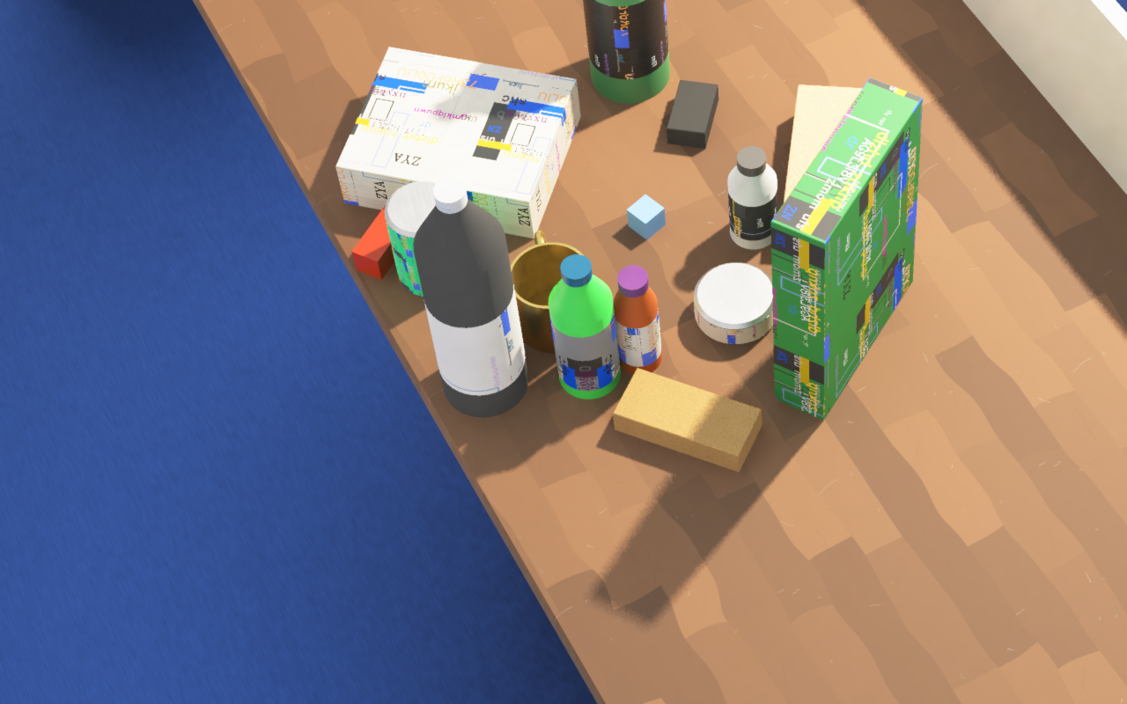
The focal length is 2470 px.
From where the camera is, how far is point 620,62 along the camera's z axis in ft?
8.753

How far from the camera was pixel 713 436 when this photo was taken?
2.424 m

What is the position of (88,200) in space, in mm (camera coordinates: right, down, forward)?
(-756, -242, 3928)

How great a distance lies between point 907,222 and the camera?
2441 mm

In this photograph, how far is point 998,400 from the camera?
245.7 cm

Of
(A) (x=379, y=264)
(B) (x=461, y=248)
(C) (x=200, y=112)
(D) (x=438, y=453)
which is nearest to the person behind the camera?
(B) (x=461, y=248)

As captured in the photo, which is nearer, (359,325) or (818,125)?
(818,125)

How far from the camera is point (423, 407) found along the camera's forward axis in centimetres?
364.3

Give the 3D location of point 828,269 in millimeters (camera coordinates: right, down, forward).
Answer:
(243, -76, 2267)

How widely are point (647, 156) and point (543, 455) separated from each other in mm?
396

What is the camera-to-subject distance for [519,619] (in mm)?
3424

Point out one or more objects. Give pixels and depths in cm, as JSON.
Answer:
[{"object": "bottle", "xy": [637, 321], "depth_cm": 243.6}]

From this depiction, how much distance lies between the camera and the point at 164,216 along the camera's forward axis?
3896 millimetres

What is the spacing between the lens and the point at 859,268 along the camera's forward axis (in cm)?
235.8

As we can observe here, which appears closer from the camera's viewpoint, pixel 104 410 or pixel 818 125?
pixel 818 125

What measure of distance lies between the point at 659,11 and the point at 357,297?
1.243 metres

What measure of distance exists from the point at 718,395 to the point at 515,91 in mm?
437

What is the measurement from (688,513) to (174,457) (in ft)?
4.594
